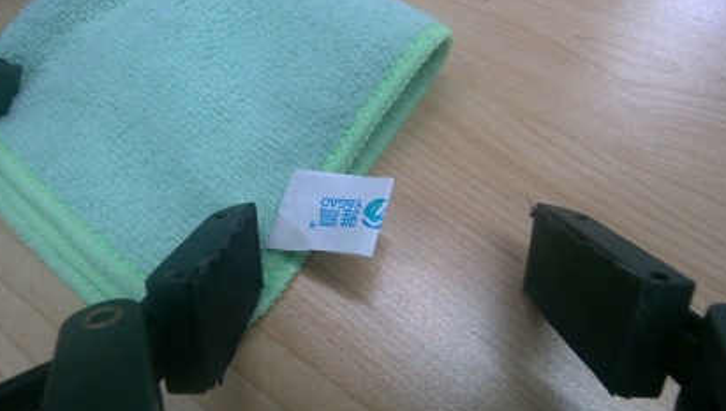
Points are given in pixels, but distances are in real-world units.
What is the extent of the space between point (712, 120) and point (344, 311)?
0.448ft

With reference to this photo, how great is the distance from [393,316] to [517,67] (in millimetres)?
101

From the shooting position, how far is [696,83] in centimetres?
13.5

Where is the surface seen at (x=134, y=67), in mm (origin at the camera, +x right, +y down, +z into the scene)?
(-69, -42, 114)

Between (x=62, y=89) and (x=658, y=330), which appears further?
(x=62, y=89)

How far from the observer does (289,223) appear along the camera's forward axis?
93mm

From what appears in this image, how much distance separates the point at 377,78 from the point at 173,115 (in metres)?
0.059

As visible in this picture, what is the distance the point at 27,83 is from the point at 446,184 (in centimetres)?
13.7

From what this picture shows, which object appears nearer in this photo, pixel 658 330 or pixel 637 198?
pixel 658 330

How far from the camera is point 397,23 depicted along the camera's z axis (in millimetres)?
118

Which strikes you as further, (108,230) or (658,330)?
(108,230)

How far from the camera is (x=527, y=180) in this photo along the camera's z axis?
0.388ft

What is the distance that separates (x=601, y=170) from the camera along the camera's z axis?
4.71 inches

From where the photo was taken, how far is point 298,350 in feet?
0.318

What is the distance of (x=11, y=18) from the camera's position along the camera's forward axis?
0.513 feet

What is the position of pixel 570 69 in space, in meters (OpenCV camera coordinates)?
(0.075, -0.050, 0.139)

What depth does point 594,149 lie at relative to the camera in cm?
12.3

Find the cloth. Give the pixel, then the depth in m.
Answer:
(191, 117), 0.105 m
